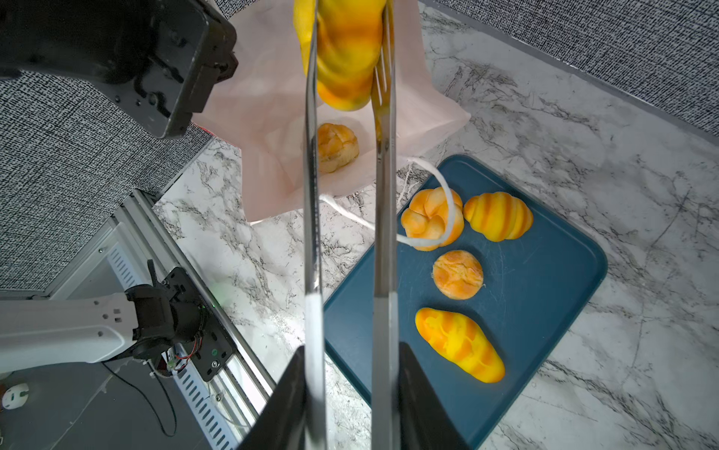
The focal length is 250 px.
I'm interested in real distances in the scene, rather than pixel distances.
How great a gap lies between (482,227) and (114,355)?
20.16 inches

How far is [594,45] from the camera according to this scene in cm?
42.0

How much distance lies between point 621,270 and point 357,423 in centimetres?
43.2

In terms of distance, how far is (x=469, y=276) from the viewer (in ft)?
1.16

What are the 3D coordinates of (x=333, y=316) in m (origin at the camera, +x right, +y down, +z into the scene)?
(-0.028, 0.150, 0.412)

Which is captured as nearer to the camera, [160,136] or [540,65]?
[160,136]

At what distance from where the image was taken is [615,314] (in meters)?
0.34

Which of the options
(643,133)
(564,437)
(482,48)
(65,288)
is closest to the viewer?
(564,437)

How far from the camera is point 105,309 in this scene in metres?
0.30

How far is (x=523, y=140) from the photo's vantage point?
1.402ft

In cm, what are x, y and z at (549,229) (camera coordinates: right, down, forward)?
(30.3, 1.6, 38.0)

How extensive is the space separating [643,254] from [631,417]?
0.652 feet

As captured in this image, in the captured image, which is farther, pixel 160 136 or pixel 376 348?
pixel 160 136

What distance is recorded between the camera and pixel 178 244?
1.673ft

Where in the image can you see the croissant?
(345, 51)

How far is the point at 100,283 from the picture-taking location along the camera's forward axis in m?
0.52

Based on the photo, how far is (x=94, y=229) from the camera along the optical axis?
1.815ft

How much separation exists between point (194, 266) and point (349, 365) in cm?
34.3
